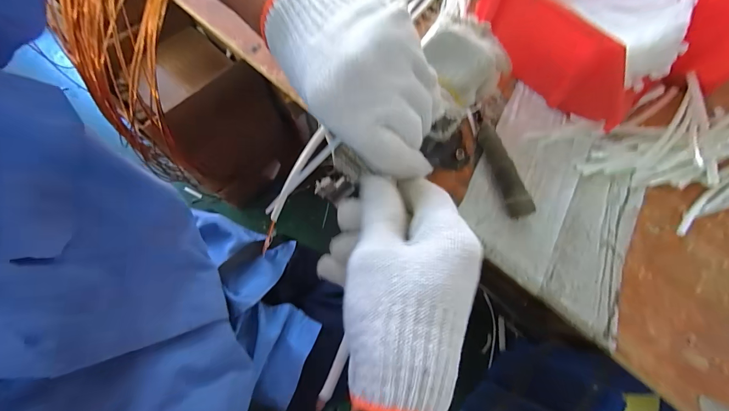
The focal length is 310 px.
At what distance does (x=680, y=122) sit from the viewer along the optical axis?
42.8 centimetres

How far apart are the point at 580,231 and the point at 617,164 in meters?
0.110

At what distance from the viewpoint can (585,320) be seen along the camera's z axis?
0.350m

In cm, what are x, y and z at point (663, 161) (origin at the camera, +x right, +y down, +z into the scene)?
(39.0, -5.7, 40.9)

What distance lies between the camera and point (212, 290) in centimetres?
34.4

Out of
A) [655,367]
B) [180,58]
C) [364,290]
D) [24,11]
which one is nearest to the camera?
[364,290]

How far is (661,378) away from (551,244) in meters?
0.171

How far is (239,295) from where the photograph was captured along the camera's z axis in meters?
0.410

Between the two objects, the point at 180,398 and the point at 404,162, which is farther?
the point at 180,398

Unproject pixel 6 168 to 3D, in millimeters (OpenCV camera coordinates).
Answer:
(-242, -25, 212)

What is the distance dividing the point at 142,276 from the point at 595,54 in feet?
1.768

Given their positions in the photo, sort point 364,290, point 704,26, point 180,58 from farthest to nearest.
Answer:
point 180,58 > point 704,26 > point 364,290

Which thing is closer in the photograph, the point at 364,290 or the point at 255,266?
the point at 364,290

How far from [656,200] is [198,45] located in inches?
41.20

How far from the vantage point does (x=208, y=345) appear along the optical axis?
0.317m

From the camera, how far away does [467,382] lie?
1072mm

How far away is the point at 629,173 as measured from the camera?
1.332 ft

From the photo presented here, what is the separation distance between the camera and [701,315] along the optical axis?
13.97 inches

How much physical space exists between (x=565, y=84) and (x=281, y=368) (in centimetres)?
54.3

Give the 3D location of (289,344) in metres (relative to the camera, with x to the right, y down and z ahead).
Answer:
(-0.105, 0.196, 0.442)

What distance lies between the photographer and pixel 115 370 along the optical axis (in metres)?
0.241

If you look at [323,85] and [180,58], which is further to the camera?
[180,58]

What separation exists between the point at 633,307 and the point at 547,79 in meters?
0.309
